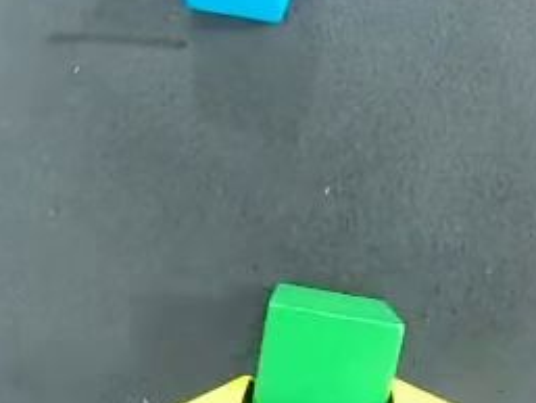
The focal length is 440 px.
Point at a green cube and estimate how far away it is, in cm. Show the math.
Pixel: (330, 366)
Endpoints: (259, 355), (393, 379)
Apparent size = sqrt((393 - 259)^2 + (379 - 355)^2) = 136 px
True size: about 3.0 cm
Depth = focal length * true size / apparent size = 440 * 3.0 / 136 = 9.7 cm
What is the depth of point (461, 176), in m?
0.124
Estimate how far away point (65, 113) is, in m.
0.119
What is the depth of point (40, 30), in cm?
11.8
